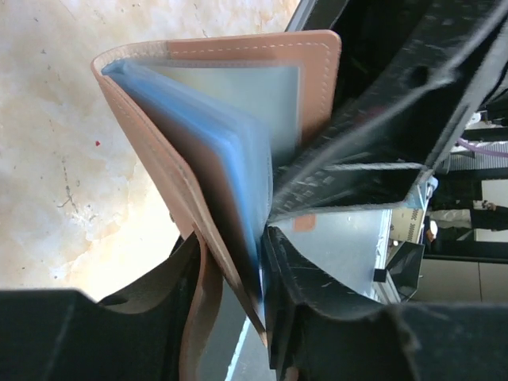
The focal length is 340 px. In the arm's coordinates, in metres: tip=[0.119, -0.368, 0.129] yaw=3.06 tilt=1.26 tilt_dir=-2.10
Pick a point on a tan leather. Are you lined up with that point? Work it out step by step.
Tan leather: pixel (310, 48)
Spot straight below the gripper: (90, 237)
Gap right in the picture ≈ -0.021 m (measured parallel to the ground, though from here the point appears right of the landing spot)
Gap up in the picture ≈ 0.061 m
Picture right, in the arm's axes = (cos(yaw), sin(yaw)) = (cos(3.06), sin(3.06)) = (-0.997, 0.082)
Picture up, in the arm's axes = (-sin(yaw), cos(yaw)) = (-0.082, -0.997)
Move = gap right · picture right + gap up · picture up = -0.021 · (-0.997, 0.082) + 0.061 · (-0.082, -0.997) = (0.016, -0.063) m
New position = tip + move = (0.119, -0.368) + (0.016, -0.063) = (0.135, -0.431) m
Length of the move = √(0.016² + (-0.063)²) = 0.065 m
Lined up (within 0.02 m)? 0.065 ≥ 0.02, so no
